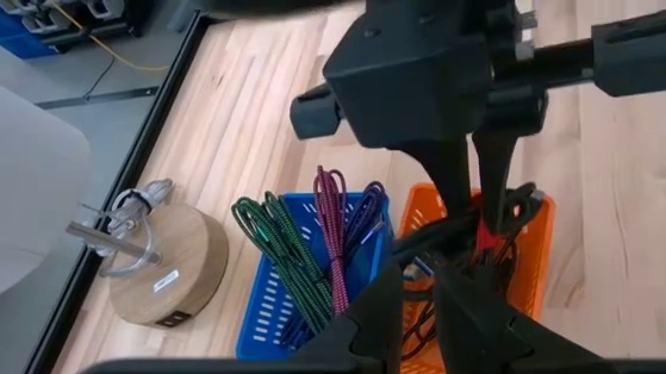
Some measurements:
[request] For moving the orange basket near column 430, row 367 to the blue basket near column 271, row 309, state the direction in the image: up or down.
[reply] Up
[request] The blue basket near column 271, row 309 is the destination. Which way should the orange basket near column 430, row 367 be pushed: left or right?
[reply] Left
